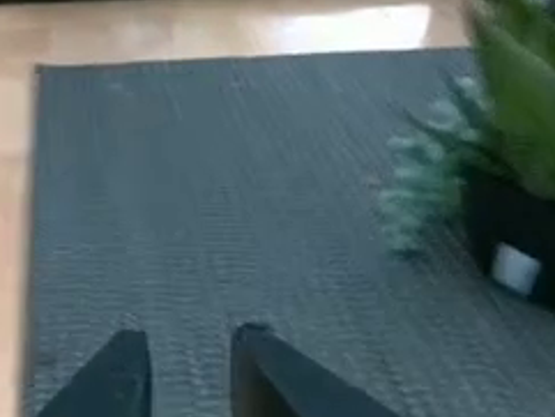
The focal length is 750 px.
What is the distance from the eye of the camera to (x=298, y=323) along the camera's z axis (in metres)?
0.31

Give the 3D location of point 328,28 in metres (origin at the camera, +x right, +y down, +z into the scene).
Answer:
(0.036, -0.142, 0.613)

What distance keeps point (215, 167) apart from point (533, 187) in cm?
17.9

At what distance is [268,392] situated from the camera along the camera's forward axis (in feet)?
0.29

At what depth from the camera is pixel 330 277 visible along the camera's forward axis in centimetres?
33.9

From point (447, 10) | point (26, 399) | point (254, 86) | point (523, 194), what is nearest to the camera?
point (26, 399)

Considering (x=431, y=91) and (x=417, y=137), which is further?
(x=431, y=91)

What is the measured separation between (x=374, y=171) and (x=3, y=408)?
242 millimetres

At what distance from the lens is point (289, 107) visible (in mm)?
483

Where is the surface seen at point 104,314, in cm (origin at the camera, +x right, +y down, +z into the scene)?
(-7.2, 4.4, 30.2)

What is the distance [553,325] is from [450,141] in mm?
86

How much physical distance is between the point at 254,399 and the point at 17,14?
0.59 m

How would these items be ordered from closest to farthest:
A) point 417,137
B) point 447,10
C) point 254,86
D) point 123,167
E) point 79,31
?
point 417,137 → point 123,167 → point 254,86 → point 79,31 → point 447,10

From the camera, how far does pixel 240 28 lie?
60.3cm

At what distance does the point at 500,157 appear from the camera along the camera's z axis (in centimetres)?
28.8

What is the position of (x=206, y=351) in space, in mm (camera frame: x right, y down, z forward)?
(-29, 56, 291)

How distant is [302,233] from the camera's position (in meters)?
0.37

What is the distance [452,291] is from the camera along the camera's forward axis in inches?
13.36

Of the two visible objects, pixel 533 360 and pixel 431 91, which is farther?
pixel 431 91

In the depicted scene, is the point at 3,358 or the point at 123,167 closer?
the point at 3,358

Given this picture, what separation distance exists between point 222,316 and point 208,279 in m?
0.03

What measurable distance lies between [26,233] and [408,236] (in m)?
0.18

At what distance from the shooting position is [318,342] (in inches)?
11.94
